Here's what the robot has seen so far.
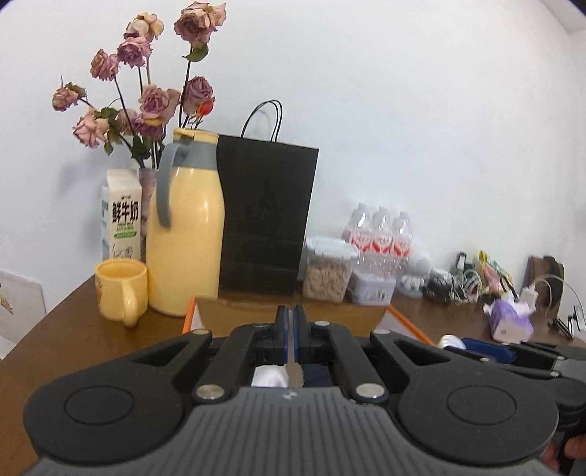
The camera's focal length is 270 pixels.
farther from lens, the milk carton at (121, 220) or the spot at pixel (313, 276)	spot at pixel (313, 276)
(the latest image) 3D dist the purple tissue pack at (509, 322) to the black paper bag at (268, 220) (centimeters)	61.3
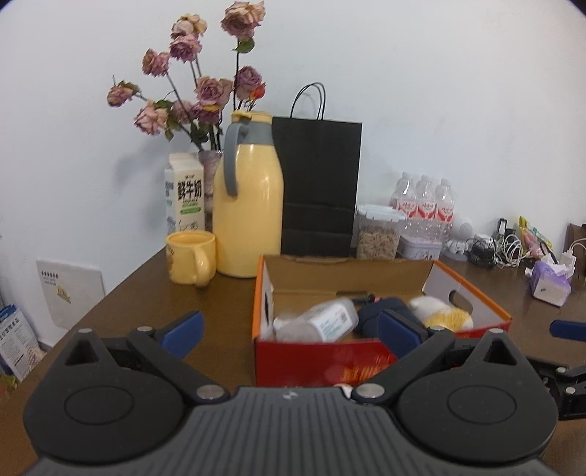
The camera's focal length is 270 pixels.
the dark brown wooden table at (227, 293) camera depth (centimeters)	46.0
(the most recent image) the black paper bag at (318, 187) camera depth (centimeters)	61.9
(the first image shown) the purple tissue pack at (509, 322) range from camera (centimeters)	46.8
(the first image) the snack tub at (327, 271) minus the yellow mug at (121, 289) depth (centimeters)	23.8
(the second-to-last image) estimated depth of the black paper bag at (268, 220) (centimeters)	57.2
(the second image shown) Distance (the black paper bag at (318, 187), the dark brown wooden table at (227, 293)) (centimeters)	31.9
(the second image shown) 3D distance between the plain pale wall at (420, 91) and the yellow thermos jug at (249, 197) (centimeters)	59.2
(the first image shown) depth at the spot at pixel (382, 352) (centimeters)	8.1
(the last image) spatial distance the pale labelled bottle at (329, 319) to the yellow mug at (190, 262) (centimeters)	27.4
